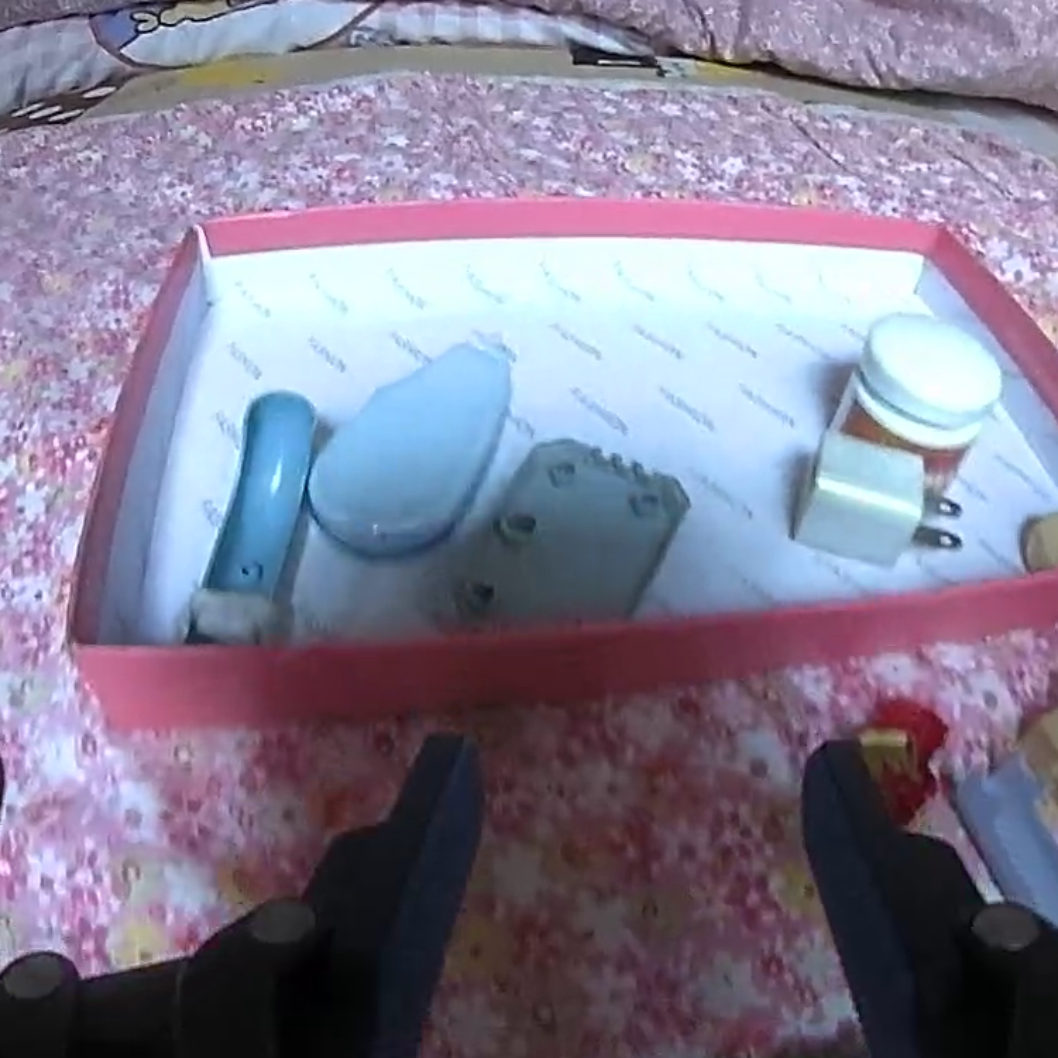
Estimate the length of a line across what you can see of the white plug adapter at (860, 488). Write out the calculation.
Real size: about 3.3 cm
Endpoints: (809, 464), (924, 520)
Apparent size = sqrt((924 - 809)^2 + (520 - 464)^2) = 128 px
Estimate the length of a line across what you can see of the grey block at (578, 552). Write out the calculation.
Real size: about 4.2 cm
Endpoints: (495, 511), (648, 587)
Apparent size = sqrt((648 - 495)^2 + (587 - 511)^2) = 171 px
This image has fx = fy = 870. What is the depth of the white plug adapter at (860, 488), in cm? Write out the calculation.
Depth = focal length * real size / apparent size = 870 * 3.3 / 128 = 22.4 cm
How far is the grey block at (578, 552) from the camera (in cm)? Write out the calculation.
Depth = focal length * real size / apparent size = 870 * 4.2 / 171 = 21.4 cm
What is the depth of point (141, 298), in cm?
26.7
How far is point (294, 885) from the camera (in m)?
0.15
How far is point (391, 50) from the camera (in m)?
0.63
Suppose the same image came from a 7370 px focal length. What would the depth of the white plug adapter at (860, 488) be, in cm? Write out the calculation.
Depth = focal length * real size / apparent size = 7370 * 3.3 / 128 = 190.0 cm
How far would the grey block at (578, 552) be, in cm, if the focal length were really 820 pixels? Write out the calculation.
Depth = focal length * real size / apparent size = 820 * 4.2 / 171 = 20.1 cm
